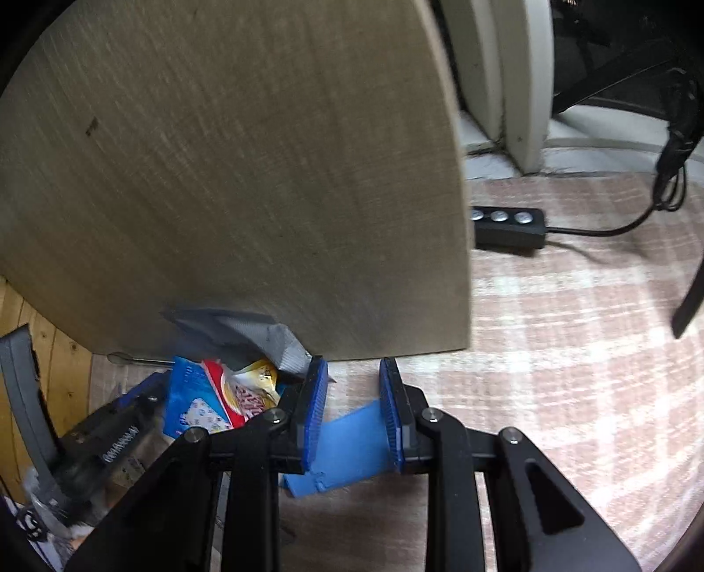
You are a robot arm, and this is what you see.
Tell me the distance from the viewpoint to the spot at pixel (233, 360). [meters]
0.128 meters
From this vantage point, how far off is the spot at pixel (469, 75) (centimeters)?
11.5 centimeters
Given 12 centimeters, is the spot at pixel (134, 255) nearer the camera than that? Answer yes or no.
yes
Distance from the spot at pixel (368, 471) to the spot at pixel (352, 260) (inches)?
4.1 inches
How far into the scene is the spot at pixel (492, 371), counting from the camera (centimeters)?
11.3 centimeters
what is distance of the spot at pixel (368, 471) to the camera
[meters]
0.113 meters
